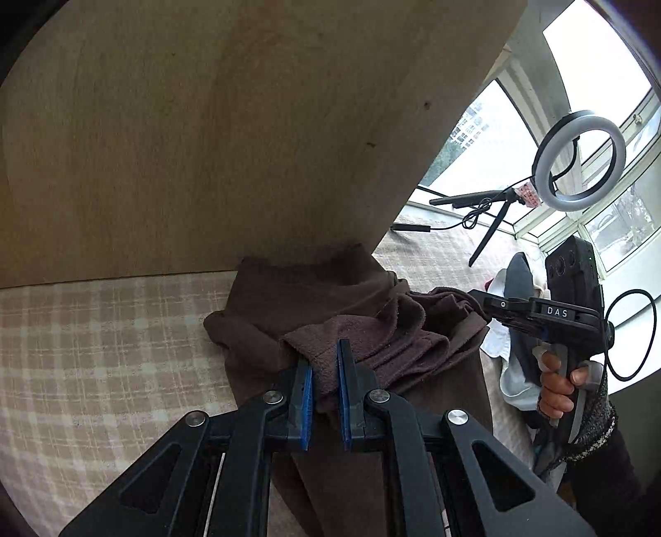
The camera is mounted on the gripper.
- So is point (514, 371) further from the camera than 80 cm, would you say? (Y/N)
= N
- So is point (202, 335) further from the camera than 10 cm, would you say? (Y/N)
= Y
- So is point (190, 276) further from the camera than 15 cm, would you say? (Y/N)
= Y
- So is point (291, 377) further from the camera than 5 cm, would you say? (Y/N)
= Y
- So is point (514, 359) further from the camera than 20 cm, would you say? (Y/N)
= Y
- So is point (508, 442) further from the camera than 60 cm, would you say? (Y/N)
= N
